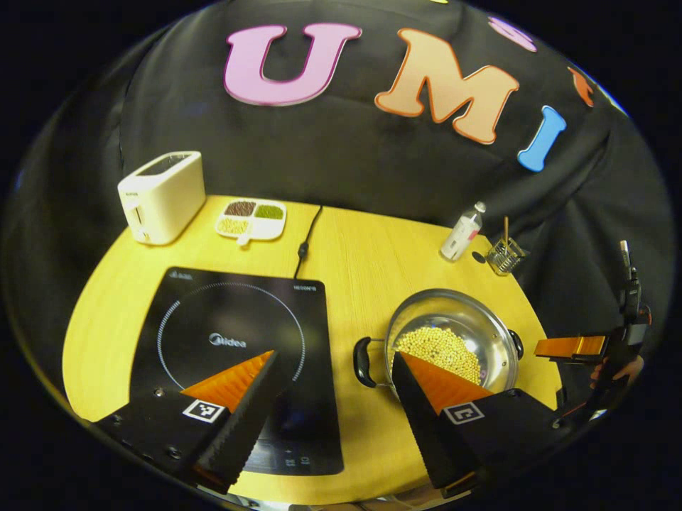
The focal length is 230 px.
Find the depth of the black induction cooktop at (217, 333). Answer in centimeters. approximately 24.0 centimeters
From this vantage point, how far off is the spot at (270, 159)? Answer in centimeters. approximately 48.9 centimeters
depth from camera for the spot at (197, 117)
Answer in centimeters. approximately 37.3 centimeters
What distance separates the spot at (321, 404) from the camera? Answer in centimeters. approximately 20.6 centimeters
Estimate the distance from the camera to the spot at (371, 192). Answer in centimeters. approximately 57.1 centimeters
Give me the depth of the spot at (276, 224). Answer in centimeters. approximately 49.9 centimeters
Let me know the depth of the spot at (447, 169). Answer in centimeters. approximately 50.8 centimeters
